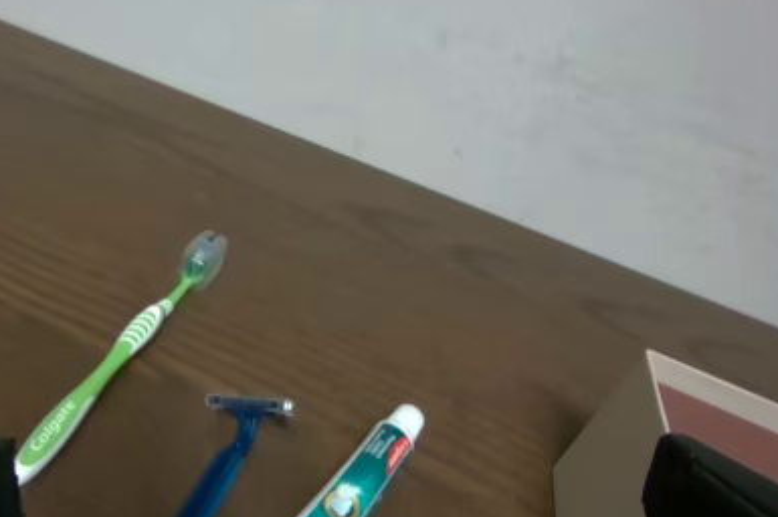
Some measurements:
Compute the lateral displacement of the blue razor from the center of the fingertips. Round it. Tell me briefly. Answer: About 4 cm left, I think.
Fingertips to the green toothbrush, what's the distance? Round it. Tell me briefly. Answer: The green toothbrush is 31 cm away.
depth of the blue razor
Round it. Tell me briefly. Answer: Its depth is about 33 cm.
